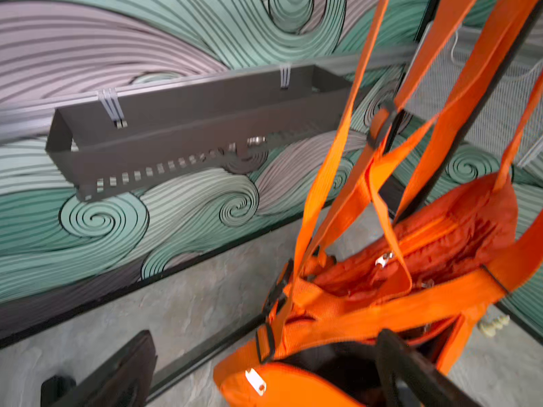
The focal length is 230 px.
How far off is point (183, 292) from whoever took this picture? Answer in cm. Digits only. 52.6
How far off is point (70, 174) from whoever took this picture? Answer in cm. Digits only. 22.7
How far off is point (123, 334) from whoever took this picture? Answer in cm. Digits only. 45.9
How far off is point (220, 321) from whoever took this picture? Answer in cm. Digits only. 48.5
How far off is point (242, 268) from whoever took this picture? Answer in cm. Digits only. 57.3
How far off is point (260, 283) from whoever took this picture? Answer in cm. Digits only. 54.7
